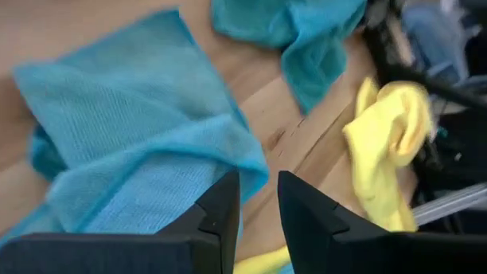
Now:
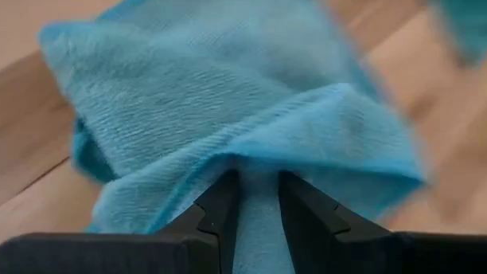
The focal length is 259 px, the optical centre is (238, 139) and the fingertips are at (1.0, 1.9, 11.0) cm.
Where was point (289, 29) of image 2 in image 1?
[191, 83]
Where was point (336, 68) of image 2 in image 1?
[220, 108]
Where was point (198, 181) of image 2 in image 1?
[135, 170]
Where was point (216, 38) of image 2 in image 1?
[142, 83]
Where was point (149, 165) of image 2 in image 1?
[97, 159]
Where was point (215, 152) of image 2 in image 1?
[149, 150]
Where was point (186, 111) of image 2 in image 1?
[122, 126]
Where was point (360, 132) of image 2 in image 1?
[236, 143]
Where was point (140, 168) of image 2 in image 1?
[89, 162]
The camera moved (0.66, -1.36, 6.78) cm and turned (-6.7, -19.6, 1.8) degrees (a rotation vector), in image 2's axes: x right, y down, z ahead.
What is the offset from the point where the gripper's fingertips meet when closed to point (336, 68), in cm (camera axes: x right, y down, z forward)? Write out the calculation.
Same point in image 1: (220, 108)
Lens distortion: small
Corrected for the turn = (220, 108) rotated by (6.7, 19.6, -1.8) degrees = (310, 74)
Disparity in x = 310 - 336 = -26 px
Pixels from centre = 310 - 238 = 72 px
Depth = (focal length * move right - pixels from centre * move ahead) / disparity = (259 * 0.66 - 72 * 6.78) / (-26) = (170.94 - 488.16) / (-26) = -317.22 / (-26) = 12.2 cm
Right of the camera = (x - centre x) * depth / focal length = (336 - 238) * 12.2 / 259 = 4.6 cm
Down from the camera = (y - centre y) * depth / focal length = (68 - 139) * 12.2 / 259 = -3.3 cm
From the fingertips = (right, down, depth) - fingertips = (4.6, -3.3, 12.2) - (1.0, 1.9, 11.0) = (3.6, -5.2, 1.2) cm
Is that point where the fingertips would close? no
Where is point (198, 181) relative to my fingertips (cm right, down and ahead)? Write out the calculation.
Same point in image 1: (135, 170)
Lens distortion: small
Corrected for the turn = (135, 170) rotated by (6.7, 19.6, -1.8) degrees = (229, 140)
Disparity in y = 140 - 181 = -41 px
Pixels from centre = 140 - 139 = 1 px
Depth = (focal length * move down - pixels from centre * move ahead) / disparity = (259 * (-1.36) - 1 * 6.78) / (-41) = (-352.24 - 6.78) / (-41) = -359.02 / (-41) = 8.8 cm
Right of the camera = (x - centre x) * depth / focal length = (198 - 238) * 8.8 / 259 = -1.4 cm
Down from the camera = (y - centre y) * depth / focal length = (181 - 139) * 8.8 / 259 = 1.4 cm
From the fingertips = (right, down, depth) - fingertips = (-1.4, 1.4, 8.8) - (1.0, 1.9, 11.0) = (-2.4, -0.5, -2.2) cm
Is that point where the fingertips would close? maybe
